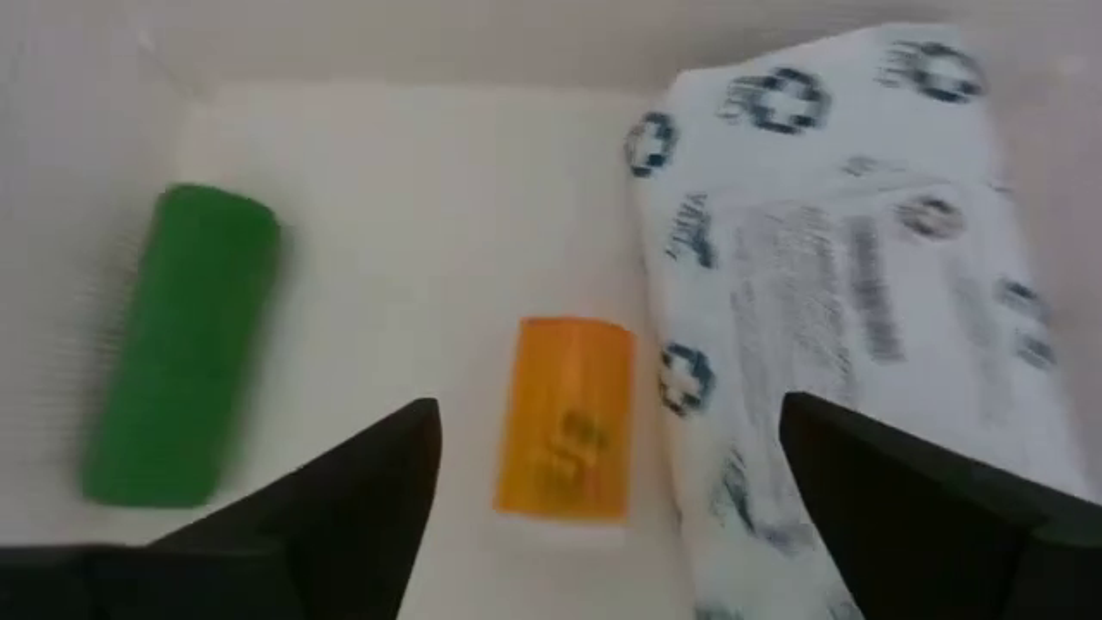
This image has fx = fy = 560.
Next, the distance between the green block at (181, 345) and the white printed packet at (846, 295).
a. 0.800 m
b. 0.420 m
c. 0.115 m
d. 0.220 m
d. 0.220 m
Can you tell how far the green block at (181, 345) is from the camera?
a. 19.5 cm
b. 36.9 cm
a. 19.5 cm
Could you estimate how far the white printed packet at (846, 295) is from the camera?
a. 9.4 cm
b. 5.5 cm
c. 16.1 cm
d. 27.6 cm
c. 16.1 cm
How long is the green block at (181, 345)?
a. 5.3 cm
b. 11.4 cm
b. 11.4 cm
